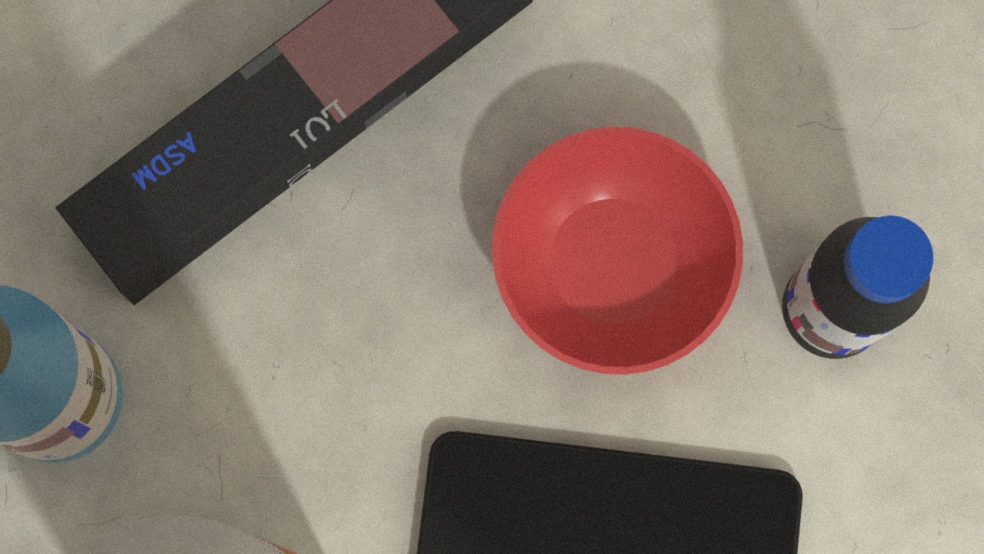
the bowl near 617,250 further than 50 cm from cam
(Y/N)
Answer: Y
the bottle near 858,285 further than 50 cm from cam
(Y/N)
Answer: Y
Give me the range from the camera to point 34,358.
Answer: From the viewpoint of this photo, point 34,358 is 73.9 cm away.
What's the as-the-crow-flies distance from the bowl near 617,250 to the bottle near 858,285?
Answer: Between the bowl near 617,250 and the bottle near 858,285, the distance is 14.2 cm.
